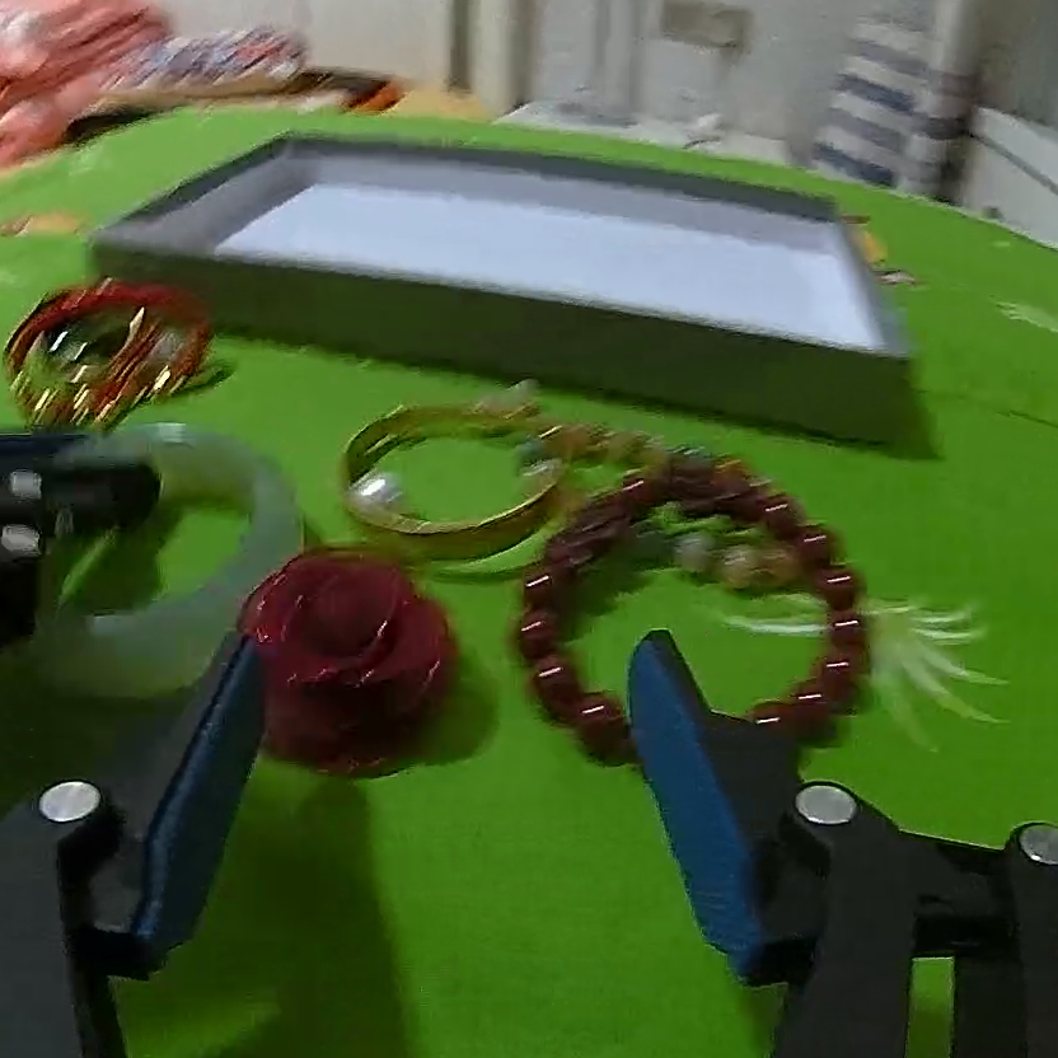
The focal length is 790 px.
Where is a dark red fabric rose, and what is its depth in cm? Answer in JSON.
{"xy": [359, 654], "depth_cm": 13.9}
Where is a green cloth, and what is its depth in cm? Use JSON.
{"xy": [450, 1028], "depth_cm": 9.9}
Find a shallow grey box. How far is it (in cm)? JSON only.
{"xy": [337, 298], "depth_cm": 25.1}
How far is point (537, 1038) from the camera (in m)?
0.097
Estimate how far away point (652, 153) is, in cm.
49.9
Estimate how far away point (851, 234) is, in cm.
29.9
